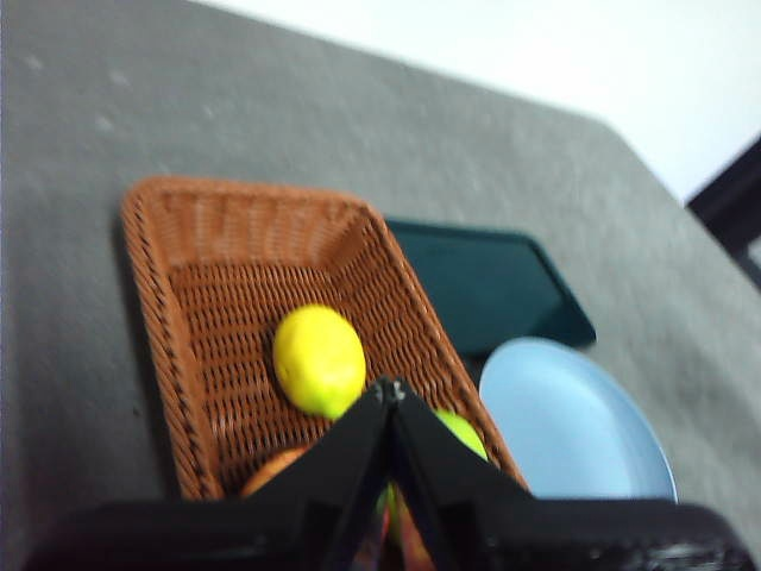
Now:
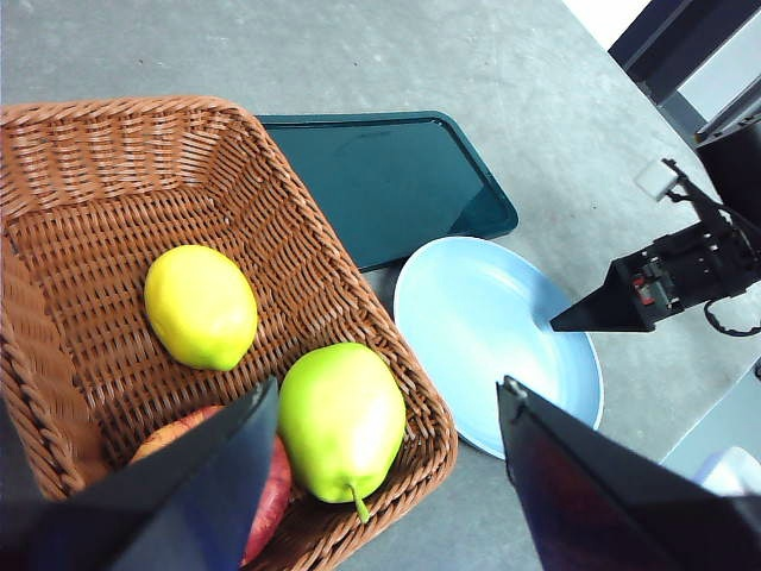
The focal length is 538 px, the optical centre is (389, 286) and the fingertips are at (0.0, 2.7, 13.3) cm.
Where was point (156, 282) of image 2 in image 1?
[289, 332]
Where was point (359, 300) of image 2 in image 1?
[453, 378]
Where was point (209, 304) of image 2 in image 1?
[331, 356]
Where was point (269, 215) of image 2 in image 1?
[379, 295]
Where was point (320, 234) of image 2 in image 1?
[424, 316]
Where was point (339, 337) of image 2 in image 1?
[430, 408]
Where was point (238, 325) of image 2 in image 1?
[350, 380]
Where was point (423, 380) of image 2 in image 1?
[509, 461]
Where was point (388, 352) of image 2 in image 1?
[476, 428]
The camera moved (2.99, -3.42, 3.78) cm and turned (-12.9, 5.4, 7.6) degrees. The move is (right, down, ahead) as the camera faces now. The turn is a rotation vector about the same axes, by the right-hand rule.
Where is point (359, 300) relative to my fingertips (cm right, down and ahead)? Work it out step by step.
In image 1: (453, 378)
Lens distortion: small
With the camera's turn undone = (453, 378) rotated by (12.9, -5.4, -7.6) degrees = (405, 250)
Parallax in y = 250 - 300 = -50 px
Pixels from centre = 250 - 286 = -36 px
Depth = (focal length * move down - pixels from centre * move ahead) / parallax = (538 * (-3.42) - (-36) * 3.78) / (-50) = (-1839.96 - (-136.08)) / (-50) = -1703.88 / (-50) = 34.1 cm
Right of the camera = (x - centre x) * depth / focal length = (359 - 389) * 34.1 / 538 = -1.9 cm
Down from the camera = (y - centre y) * depth / focal length = (300 - 286) * 34.1 / 538 = 0.9 cm
Offset = (right, down, depth) - fingertips = (-1.9, 0.9, 34.1) - (0.0, 2.7, 13.3) = (-1.9, -1.8, 20.8) cm
Between the fingers? no
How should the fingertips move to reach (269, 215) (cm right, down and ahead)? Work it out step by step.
In image 1: (379, 295)
Lens distortion: small
With the camera's turn undone = (379, 295) rotated by (12.9, -5.4, -7.6) degrees = (320, 177)
Parallax in x = 320 - 269 = 51 px
Pixels from centre = 320 - 389 = -69 px
Depth = (focal length * move right - pixels from centre * move ahead) / parallax = (538 * 2.99 - (-69) * 3.78) / 51 = (1608.62 - (-260.82)) / 51 = 1869.44 / 51 = 36.7 cm
Right of the camera = (x - centre x) * depth / focal length = (269 - 389) * 36.7 / 538 = -8.2 cm
Down from the camera = (y - centre y) * depth / focal length = (215 - 286) * 36.7 / 538 = -4.8 cm
Offset = (right, down, depth) - fingertips = (-8.2, -4.8, 36.7) - (0.0, 2.7, 13.3) = (-8.2, -7.5, 23.4) cm
Between the fingers? no
